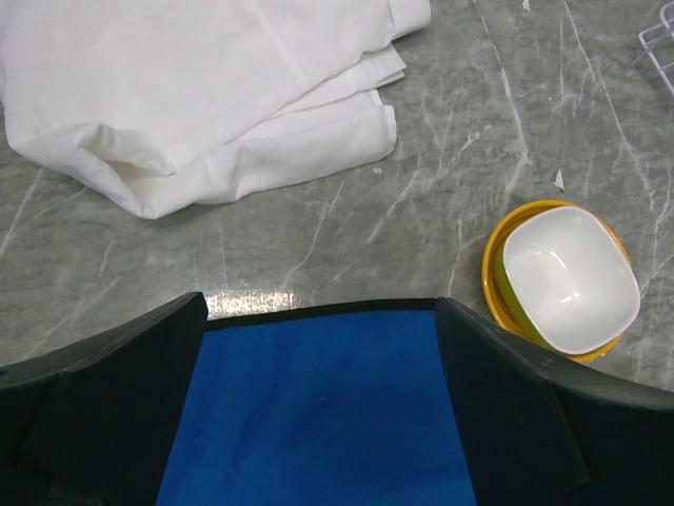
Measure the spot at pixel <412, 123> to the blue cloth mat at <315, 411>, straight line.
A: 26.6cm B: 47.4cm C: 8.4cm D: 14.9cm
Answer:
A
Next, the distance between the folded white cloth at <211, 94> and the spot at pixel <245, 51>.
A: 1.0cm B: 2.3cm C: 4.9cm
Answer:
C
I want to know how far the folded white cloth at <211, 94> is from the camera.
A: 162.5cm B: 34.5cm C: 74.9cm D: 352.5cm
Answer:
B
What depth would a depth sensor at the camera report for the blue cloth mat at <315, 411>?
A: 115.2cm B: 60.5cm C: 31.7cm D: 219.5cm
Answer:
C
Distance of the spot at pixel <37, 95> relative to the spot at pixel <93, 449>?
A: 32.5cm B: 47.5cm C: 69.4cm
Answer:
A
